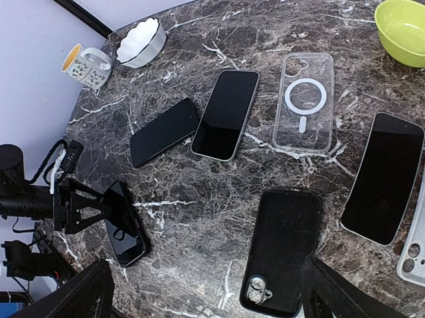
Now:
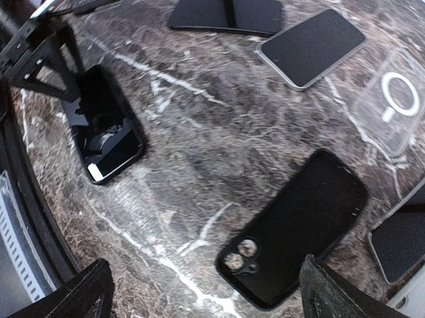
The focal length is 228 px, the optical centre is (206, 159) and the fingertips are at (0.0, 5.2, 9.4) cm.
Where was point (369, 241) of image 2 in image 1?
[343, 227]
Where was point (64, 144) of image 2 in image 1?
[120, 276]
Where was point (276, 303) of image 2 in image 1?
[297, 309]
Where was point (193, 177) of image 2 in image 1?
[202, 258]
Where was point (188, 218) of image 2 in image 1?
[213, 284]
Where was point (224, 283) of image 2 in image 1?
[257, 314]
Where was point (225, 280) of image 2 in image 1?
[257, 311]
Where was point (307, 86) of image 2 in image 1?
[235, 153]
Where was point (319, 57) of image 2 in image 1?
[232, 123]
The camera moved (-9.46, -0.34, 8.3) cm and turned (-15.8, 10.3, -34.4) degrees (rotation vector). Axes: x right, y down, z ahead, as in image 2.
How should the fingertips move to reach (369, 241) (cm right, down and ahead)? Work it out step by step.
In image 1: (343, 227)
Lens distortion: too large to triangulate
Estimated depth ≈ 16.9 cm
Right of the camera ≈ 15.6 cm
Down from the camera ≈ 7.8 cm
From the fingertips = (right, down, depth) − fingertips = (15.6, 7.8, 16.9) − (0.0, 5.2, 9.4) = (15.6, 2.6, 7.5) cm
Is that point where the fingertips would close? no
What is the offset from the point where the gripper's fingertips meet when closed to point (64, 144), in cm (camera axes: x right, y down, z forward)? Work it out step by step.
In image 1: (120, 276)
Lens distortion: too large to triangulate
Estimated depth ≈ 25.3 cm
Right of the camera ≈ -18.1 cm
Down from the camera ≈ -2.0 cm
From the fingertips = (right, down, depth) − fingertips = (-18.1, -2.0, 25.3) − (0.0, 5.2, 9.4) = (-18.1, -7.2, 15.9) cm
Is that point where the fingertips would close? no
